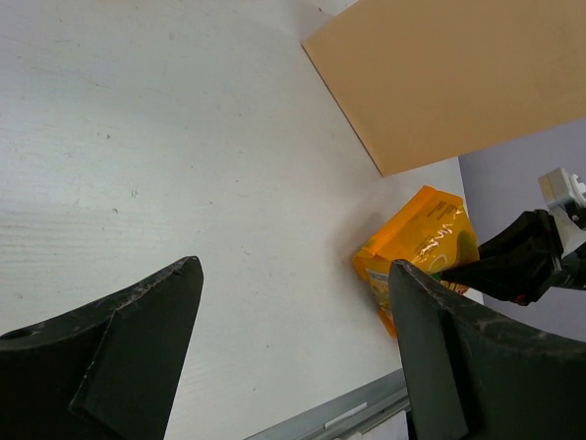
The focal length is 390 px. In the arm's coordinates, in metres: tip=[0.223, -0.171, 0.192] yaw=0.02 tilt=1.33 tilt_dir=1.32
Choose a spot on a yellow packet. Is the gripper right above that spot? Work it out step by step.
Yellow packet: pixel (431, 234)
Spot straight below the gripper: (110, 303)
Gap right in the image ≈ 0.276 m
Gap up in the image ≈ 0.091 m
Image right, in the arm's axes = (cos(yaw), sin(yaw)) = (cos(0.02), sin(0.02)) = (1.000, 0.020)
Image up, in the arm's axes = (-sin(yaw), cos(yaw)) = (-0.020, 1.000)
Move = gap right · image right + gap up · image up = 0.276 · (1.000, 0.020) + 0.091 · (-0.020, 1.000) = (0.274, 0.097) m
New position = tip + move = (0.223, -0.171) + (0.274, 0.097) = (0.497, -0.074) m
Length of the move = √(0.274² + 0.097²) = 0.291 m
Lined up (within 0.02 m)? 0.291 ≥ 0.02, so no
